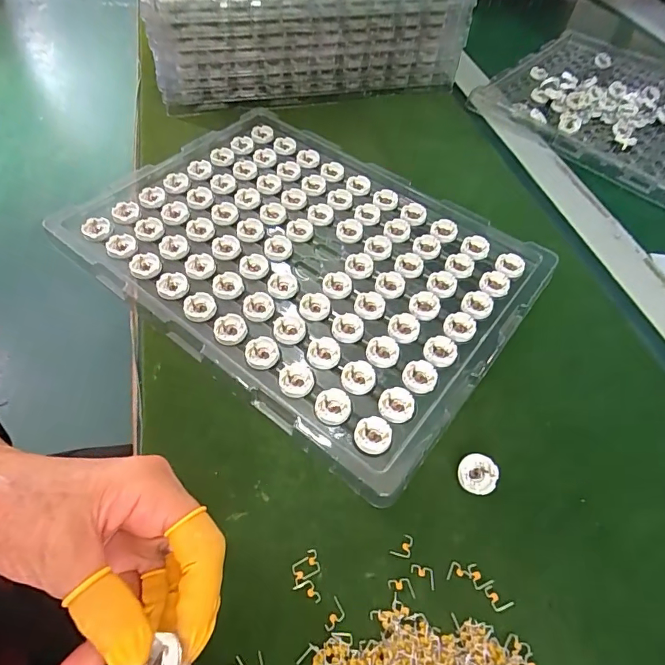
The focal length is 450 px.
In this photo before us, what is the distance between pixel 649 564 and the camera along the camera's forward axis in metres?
0.255

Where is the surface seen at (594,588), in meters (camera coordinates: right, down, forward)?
(0.144, 0.141, 0.246)

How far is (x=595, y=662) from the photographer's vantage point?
0.740ft

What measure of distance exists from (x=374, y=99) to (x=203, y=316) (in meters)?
0.367

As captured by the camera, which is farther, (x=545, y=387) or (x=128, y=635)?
(x=545, y=387)

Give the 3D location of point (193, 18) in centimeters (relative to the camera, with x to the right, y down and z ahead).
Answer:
(-13.7, -31.1, 44.3)

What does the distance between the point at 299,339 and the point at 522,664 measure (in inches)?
8.74

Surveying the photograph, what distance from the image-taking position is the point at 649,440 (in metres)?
0.296

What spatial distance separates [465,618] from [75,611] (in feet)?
0.601

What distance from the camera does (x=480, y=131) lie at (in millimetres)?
501

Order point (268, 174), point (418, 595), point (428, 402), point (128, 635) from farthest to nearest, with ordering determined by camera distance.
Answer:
1. point (268, 174)
2. point (428, 402)
3. point (418, 595)
4. point (128, 635)

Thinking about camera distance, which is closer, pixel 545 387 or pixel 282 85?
pixel 545 387

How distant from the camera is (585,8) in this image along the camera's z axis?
86.7cm

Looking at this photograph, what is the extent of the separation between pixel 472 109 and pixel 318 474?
1.529 ft

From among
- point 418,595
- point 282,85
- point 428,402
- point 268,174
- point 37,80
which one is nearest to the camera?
point 418,595

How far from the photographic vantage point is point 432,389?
0.991ft

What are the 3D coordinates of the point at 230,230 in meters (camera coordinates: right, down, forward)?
(-0.087, -0.087, 0.383)

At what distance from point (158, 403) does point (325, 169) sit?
10.61 inches

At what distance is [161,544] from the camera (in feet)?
0.689

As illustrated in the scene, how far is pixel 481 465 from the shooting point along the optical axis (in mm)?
271

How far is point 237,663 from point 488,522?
15.3cm

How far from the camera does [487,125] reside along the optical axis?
51.3 centimetres
